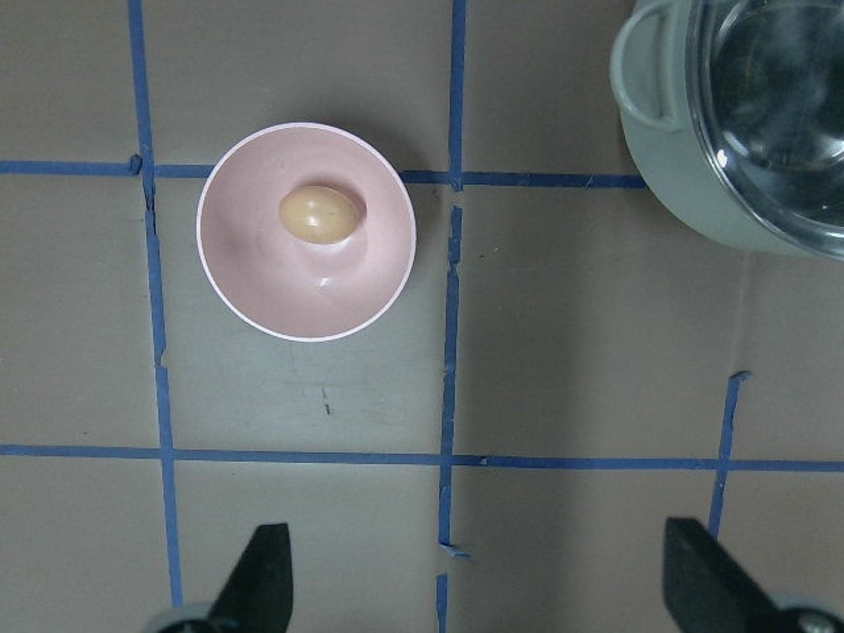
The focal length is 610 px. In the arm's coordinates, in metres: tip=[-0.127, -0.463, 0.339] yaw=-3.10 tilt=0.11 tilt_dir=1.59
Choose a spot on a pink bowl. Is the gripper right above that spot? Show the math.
Pink bowl: at (294, 289)
Going straight down, the gripper lands at: (441, 300)
Gap right in the picture ≈ -0.117 m
Gap up in the picture ≈ 0.012 m
Picture right, in the arm's axes = (cos(yaw), sin(yaw)) = (cos(-3.10), sin(-3.10)) = (-0.999, -0.042)
Picture up, in the arm's axes = (-sin(yaw), cos(yaw)) = (0.042, -0.999)
Move = gap right · picture right + gap up · picture up = -0.117 · (-0.999, -0.042) + 0.012 · (0.042, -0.999) = (0.117, -0.007) m
Goal = tip + move = (-0.127, -0.463) + (0.117, -0.007) = (-0.010, -0.470) m
Distance to move = √(0.117² + (-0.007)²) = 0.117 m
Lined up (within 0.02 m)? 0.117 ≥ 0.02, so no
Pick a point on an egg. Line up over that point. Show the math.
Egg: at (318, 214)
Going straight down, the gripper lands at: (441, 300)
Gap right in the picture ≈ -0.091 m
Gap up in the picture ≈ 0.071 m
Picture right, in the arm's axes = (cos(yaw), sin(yaw)) = (cos(-3.10), sin(-3.10)) = (-0.999, -0.042)
Picture up, in the arm's axes = (-sin(yaw), cos(yaw)) = (0.042, -0.999)
Move = gap right · picture right + gap up · picture up = -0.091 · (-0.999, -0.042) + 0.071 · (0.042, -0.999) = (0.094, -0.067) m
Goal = tip + move = (-0.127, -0.463) + (0.094, -0.067) = (-0.033, -0.530) m
Distance to move = √(0.094² + (-0.067)²) = 0.115 m
Lined up already (within 0.02 m)? 0.115 ≥ 0.02, so no
